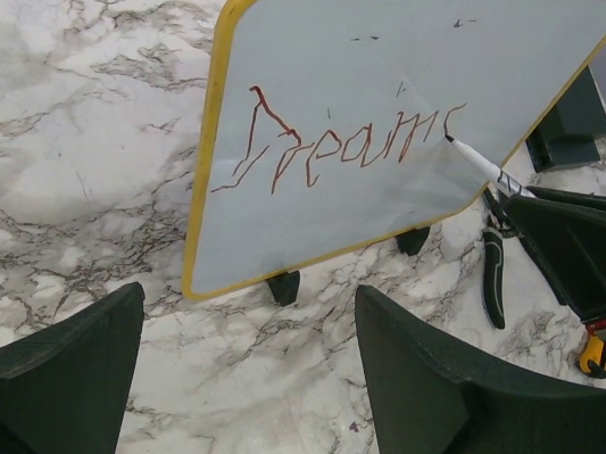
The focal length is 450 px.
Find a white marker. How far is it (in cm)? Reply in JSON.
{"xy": [494, 173], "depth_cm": 28.5}
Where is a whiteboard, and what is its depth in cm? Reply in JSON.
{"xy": [341, 74], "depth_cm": 20.6}
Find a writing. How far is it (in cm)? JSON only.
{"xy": [351, 148], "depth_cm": 25.7}
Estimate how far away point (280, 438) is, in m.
0.330
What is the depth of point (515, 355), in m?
0.452
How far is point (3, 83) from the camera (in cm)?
30.6
